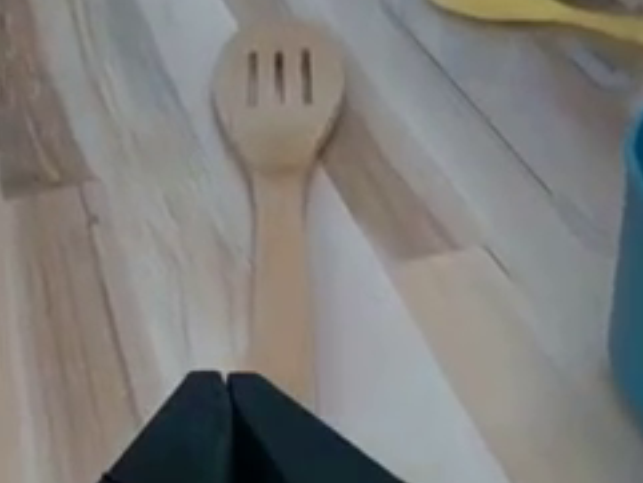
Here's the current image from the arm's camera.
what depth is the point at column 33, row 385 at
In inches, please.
10.8 in

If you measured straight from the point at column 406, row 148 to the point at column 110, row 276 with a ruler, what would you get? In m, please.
0.139 m

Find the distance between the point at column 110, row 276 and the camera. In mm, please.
314 mm

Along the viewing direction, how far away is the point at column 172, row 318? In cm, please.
30.1 cm

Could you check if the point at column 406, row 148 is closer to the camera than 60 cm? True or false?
True

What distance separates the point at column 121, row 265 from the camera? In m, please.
0.319 m

